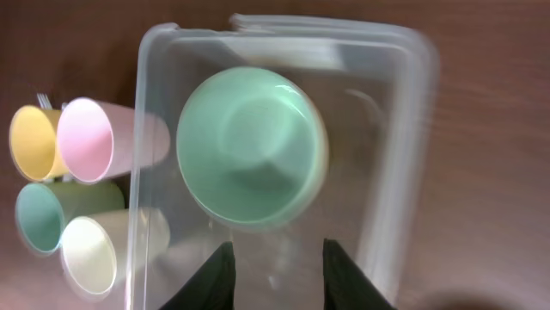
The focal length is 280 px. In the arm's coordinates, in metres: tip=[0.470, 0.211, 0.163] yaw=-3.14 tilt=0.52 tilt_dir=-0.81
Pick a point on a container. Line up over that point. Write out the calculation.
Container: pixel (369, 186)
Going straight down, the gripper lands at: (342, 183)
Gap right in the image ≈ 0.024 m
Gap up in the image ≈ -0.001 m
Image right, in the arm's axes = (cos(yaw), sin(yaw)) = (cos(-3.14), sin(-3.14)) = (-1.000, -0.002)
Image up, in the arm's axes = (-sin(yaw), cos(yaw)) = (0.002, -1.000)
Move = gap right * image right + gap up * image up = 0.024 * (-1.000, -0.002) + (-0.001) * (0.002, -1.000) = (-0.024, 0.001) m
Goal = tip + move = (0.470, 0.211) + (-0.024, 0.001) = (0.446, 0.212) m
Distance to move = sqrt((-0.024)^2 + 0.001^2) = 0.024 m
Lined up before moving (within 0.02 m)? 0.024 >= 0.02, so no
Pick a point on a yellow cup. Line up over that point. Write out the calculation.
Yellow cup: pixel (33, 128)
Going straight down, the gripper lands at: (342, 183)
Gap right in the image ≈ -0.328 m
Gap up in the image ≈ 0.049 m
Image right, in the arm's axes = (cos(yaw), sin(yaw)) = (cos(-3.14), sin(-3.14)) = (-1.000, -0.002)
Image up, in the arm's axes = (-sin(yaw), cos(yaw)) = (0.002, -1.000)
Move = gap right * image right + gap up * image up = -0.328 * (-1.000, -0.002) + 0.049 * (0.002, -1.000) = (0.328, -0.048) m
Goal = tip + move = (0.470, 0.211) + (0.328, -0.048) = (0.798, 0.163) m
Distance to move = sqrt(0.328^2 + (-0.048)^2) = 0.331 m
Lined up before moving (within 0.02 m)? 0.331 >= 0.02, so no
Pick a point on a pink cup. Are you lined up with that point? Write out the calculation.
Pink cup: pixel (96, 121)
Going straight down, the gripper lands at: (342, 183)
Gap right in the image ≈ -0.240 m
Gap up in the image ≈ 0.055 m
Image right, in the arm's axes = (cos(yaw), sin(yaw)) = (cos(-3.14), sin(-3.14)) = (-1.000, -0.002)
Image up, in the arm's axes = (-sin(yaw), cos(yaw)) = (0.002, -1.000)
Move = gap right * image right + gap up * image up = -0.240 * (-1.000, -0.002) + 0.055 * (0.002, -1.000) = (0.240, -0.055) m
Goal = tip + move = (0.470, 0.211) + (0.240, -0.055) = (0.710, 0.156) m
Distance to move = sqrt(0.240^2 + (-0.055)^2) = 0.246 m
Lined up (within 0.02 m)? 0.246 >= 0.02, so no
